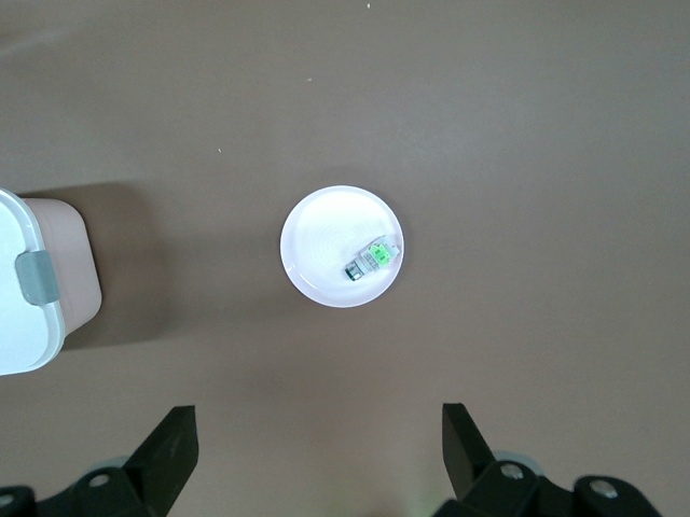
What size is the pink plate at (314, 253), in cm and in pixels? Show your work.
True size ≈ 18.6 cm
Opposite edges: (280, 246), (404, 246)
Apparent size = 404 - 280 = 124 px
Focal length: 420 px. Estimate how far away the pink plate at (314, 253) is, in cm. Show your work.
Distance = focal length · true size / apparent size = 420 · 18.6 / 124 = 63.0 cm
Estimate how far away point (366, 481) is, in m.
0.712
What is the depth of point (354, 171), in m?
0.620
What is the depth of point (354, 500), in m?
0.719
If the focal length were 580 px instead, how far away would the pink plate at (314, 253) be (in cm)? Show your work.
Distance = focal length · true size / apparent size = 580 · 18.6 / 124 = 87.0 cm
